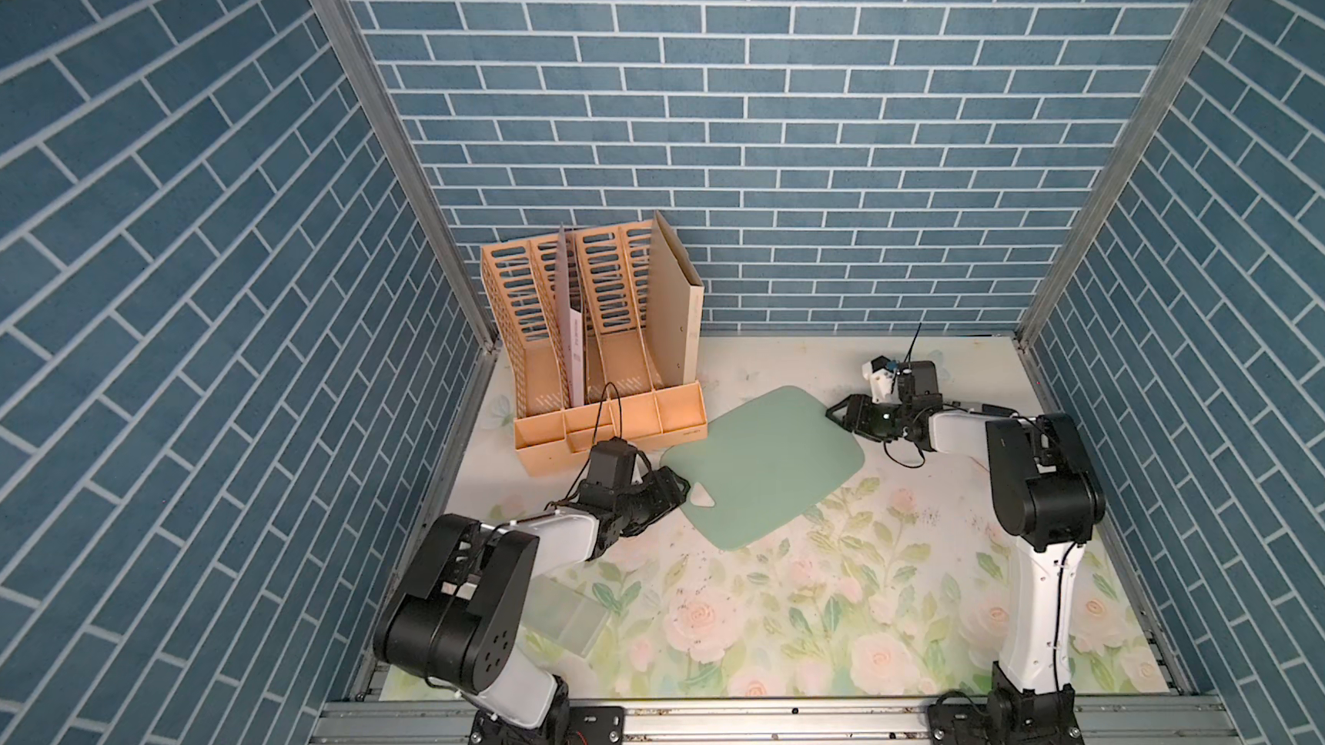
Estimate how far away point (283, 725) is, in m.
0.703
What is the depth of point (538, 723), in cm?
63.2
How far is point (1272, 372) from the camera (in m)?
0.701
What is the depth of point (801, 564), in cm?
90.8
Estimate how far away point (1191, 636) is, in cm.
83.8
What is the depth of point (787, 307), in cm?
122.8
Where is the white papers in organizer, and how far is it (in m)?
(570, 329), 0.872 m
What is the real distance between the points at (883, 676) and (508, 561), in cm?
58.5
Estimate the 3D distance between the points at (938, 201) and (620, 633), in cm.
90.5
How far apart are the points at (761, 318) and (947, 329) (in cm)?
42.2
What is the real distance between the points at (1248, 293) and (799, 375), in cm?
69.8
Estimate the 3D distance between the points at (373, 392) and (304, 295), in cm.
18.8
